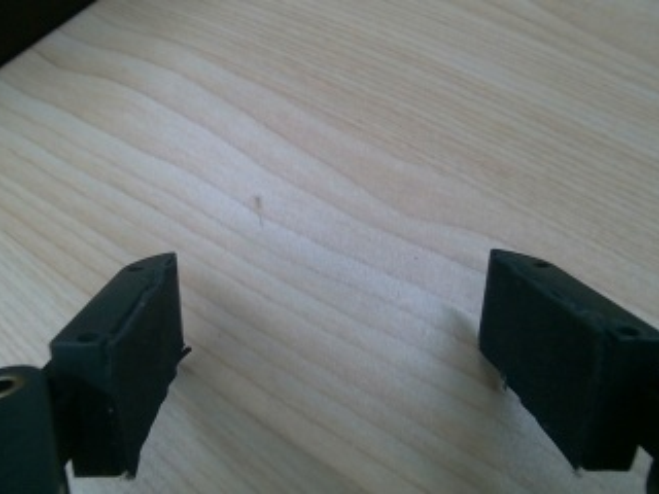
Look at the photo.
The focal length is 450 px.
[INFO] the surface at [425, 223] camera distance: 13 cm.
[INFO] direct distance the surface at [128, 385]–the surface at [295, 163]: 9 cm.
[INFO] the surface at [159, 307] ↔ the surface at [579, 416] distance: 7 cm.
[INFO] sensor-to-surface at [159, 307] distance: 8 cm.
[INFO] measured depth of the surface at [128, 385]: 7 cm.
